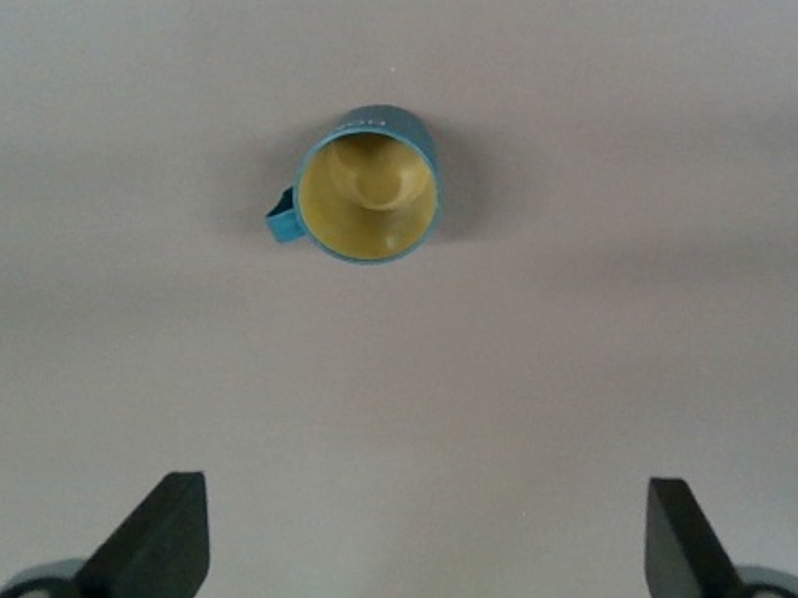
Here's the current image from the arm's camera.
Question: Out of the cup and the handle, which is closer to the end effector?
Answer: handle

